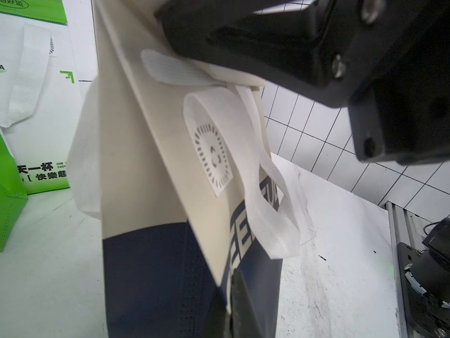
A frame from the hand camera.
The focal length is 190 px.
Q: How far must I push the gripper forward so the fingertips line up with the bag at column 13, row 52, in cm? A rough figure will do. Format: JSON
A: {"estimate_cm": 21}
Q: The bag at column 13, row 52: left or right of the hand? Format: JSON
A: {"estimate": "left"}
